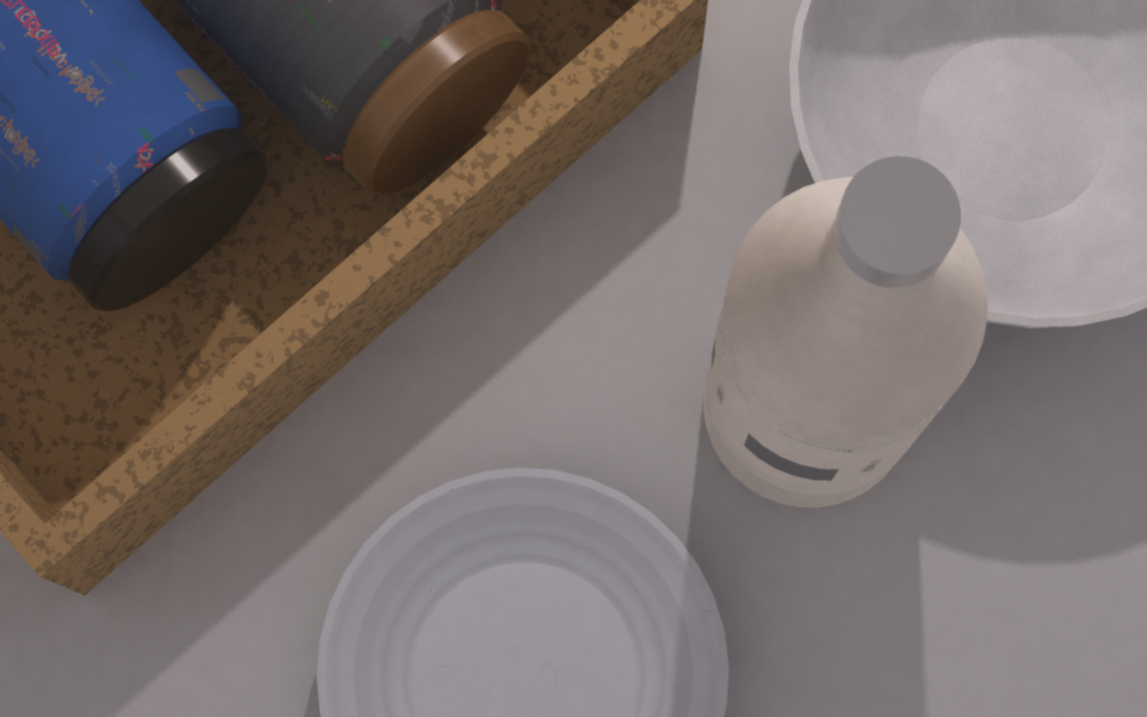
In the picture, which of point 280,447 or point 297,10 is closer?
point 297,10

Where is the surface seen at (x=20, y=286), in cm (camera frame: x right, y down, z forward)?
(-20.1, -2.6, 95.2)

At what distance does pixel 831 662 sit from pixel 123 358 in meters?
0.277

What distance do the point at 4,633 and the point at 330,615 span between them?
12.1cm

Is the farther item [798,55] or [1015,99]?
[1015,99]

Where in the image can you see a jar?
[115,148]

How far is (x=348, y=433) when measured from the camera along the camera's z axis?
94.4 centimetres

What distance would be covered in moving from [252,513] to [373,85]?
0.167 meters

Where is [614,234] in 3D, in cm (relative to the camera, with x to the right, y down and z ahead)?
(1.5, -4.5, 95.5)

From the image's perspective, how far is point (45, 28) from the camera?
2.884ft

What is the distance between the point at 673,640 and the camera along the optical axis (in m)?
0.917

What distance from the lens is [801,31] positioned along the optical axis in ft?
2.932

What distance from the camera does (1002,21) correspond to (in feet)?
3.154

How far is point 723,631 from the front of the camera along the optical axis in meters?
0.908

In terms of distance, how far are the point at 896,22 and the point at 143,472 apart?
1.039ft

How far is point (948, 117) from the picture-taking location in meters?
0.957

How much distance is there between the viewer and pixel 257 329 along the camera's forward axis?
948 millimetres
